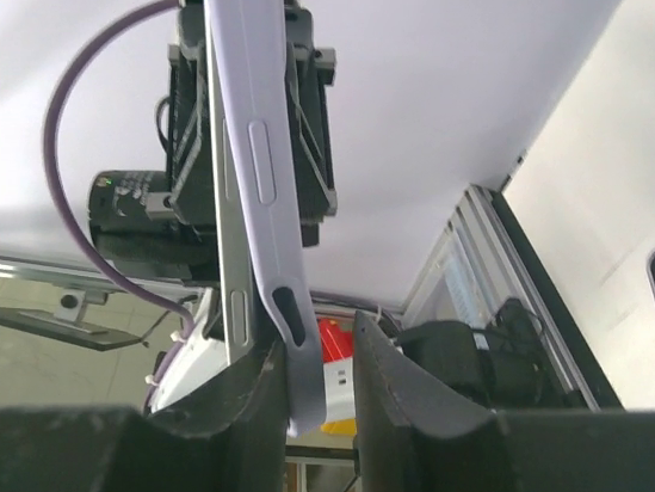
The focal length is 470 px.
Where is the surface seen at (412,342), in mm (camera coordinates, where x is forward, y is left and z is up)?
(445, -82, -93)

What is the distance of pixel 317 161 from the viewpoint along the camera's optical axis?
19.2cm

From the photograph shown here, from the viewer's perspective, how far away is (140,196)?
25.8 cm

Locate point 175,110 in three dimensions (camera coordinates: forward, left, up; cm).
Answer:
(19.1, 6.2, 5.5)

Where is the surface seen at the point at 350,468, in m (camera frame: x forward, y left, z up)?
(2.798, -0.140, -1.372)

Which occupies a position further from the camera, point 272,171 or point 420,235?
point 420,235

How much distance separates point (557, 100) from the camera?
22.39 inches

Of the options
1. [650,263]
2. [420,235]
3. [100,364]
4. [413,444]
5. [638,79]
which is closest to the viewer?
[413,444]

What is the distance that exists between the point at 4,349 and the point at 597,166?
3.07m

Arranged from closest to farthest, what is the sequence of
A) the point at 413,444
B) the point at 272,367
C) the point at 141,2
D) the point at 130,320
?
the point at 413,444 < the point at 272,367 < the point at 141,2 < the point at 130,320

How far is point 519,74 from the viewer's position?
0.59 meters

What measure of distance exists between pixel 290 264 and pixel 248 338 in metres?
0.02

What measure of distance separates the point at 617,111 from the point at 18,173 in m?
0.73

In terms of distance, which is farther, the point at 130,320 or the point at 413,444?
the point at 130,320

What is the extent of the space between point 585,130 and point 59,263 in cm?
77.0

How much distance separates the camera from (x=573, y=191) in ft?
1.61

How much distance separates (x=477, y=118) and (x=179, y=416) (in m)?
0.63

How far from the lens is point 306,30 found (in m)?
0.20

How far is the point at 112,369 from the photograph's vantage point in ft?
8.66

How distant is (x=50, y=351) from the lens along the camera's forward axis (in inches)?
104.02

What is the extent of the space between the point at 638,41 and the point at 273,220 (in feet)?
1.61

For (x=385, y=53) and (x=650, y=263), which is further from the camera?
(x=385, y=53)

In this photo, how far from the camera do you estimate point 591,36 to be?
543mm
